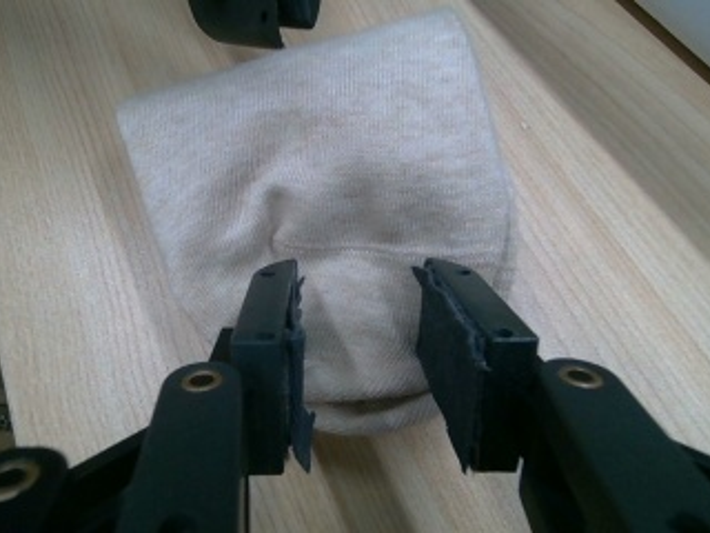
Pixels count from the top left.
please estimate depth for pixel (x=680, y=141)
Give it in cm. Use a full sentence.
Seen from the camera, pixel (x=680, y=141) lies at a depth of 15.1 cm.
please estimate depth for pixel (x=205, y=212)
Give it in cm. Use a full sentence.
Seen from the camera, pixel (x=205, y=212) lies at a depth of 10.7 cm.
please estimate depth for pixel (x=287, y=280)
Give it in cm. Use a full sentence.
Seen from the camera, pixel (x=287, y=280) lies at a depth of 8.5 cm.
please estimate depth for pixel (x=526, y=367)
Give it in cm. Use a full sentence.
Seen from the camera, pixel (x=526, y=367) lies at a depth of 7.1 cm.
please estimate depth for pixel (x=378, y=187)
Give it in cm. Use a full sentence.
Seen from the camera, pixel (x=378, y=187) lies at a depth of 10.4 cm.
